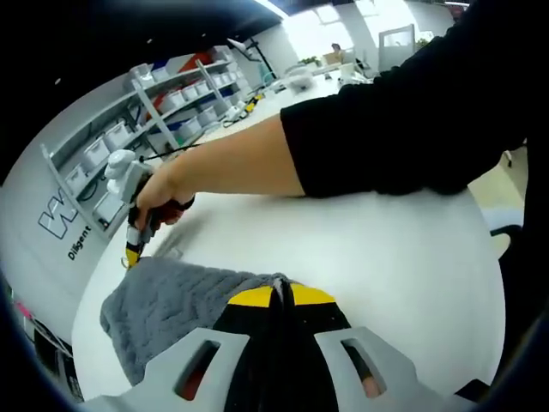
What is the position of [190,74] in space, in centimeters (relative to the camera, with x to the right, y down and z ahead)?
(-158.5, -240.2, 240.1)

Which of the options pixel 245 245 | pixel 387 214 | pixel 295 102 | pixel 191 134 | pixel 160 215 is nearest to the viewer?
pixel 387 214

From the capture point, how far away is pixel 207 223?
0.909 ft

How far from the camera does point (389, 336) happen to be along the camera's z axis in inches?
3.13

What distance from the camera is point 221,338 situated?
0.183ft

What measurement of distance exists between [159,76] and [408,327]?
3314mm

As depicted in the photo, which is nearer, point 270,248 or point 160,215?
point 270,248

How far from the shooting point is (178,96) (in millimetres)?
2193

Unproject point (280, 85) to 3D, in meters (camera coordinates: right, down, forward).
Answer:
(0.028, -0.995, 1.272)

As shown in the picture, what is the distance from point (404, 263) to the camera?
0.360 feet

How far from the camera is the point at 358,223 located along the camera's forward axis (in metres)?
0.157

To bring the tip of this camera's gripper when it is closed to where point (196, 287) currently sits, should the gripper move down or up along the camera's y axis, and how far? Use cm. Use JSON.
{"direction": "down", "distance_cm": 2.9}

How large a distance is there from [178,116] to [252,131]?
11.945 ft

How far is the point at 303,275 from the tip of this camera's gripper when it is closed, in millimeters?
34

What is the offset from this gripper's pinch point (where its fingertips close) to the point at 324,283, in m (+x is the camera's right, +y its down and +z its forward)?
(0.040, 0.011, 0.008)

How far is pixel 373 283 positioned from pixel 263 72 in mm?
2124

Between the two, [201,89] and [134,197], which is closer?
[134,197]

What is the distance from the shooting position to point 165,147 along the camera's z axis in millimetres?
2527

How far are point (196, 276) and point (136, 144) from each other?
9.898ft

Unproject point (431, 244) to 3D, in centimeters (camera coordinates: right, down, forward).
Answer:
(12.5, 3.1, 10.6)

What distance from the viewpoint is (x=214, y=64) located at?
283.3 cm

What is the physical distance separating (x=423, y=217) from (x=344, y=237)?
0.079m

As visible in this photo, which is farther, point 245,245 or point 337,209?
point 245,245

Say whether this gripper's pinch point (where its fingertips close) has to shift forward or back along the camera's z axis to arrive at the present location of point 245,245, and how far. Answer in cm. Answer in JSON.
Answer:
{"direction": "forward", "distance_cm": 7.8}

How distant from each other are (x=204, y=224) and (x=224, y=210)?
0.041 m

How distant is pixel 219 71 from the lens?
351.7 cm

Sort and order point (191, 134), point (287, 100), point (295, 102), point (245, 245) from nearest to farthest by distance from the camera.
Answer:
point (245, 245) → point (295, 102) → point (287, 100) → point (191, 134)
